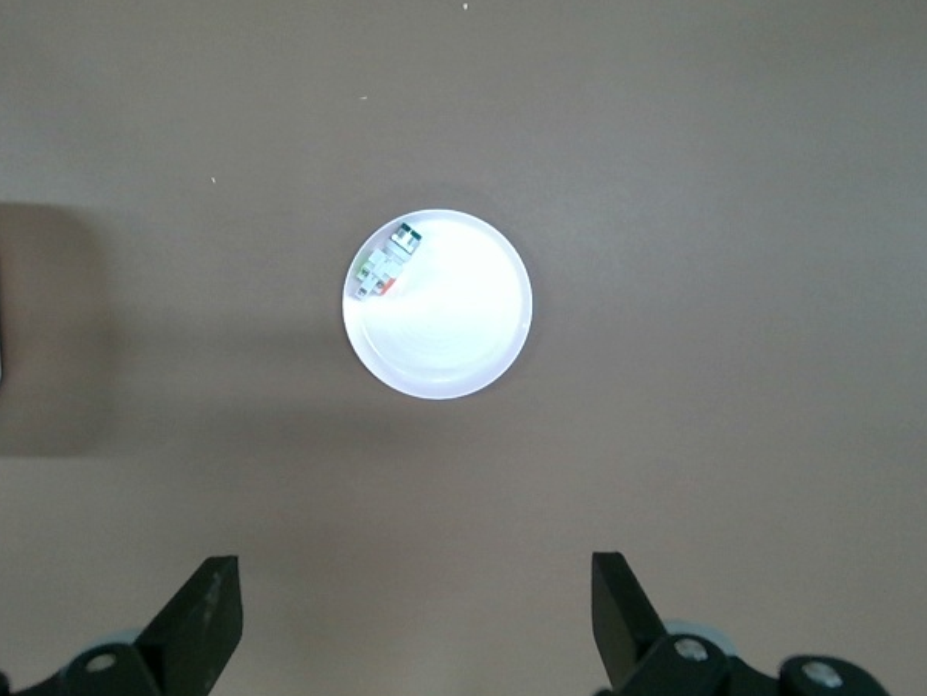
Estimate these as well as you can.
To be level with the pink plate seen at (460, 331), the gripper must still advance 44.0 centimetres.
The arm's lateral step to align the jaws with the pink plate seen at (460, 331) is 2.0 centimetres to the right.
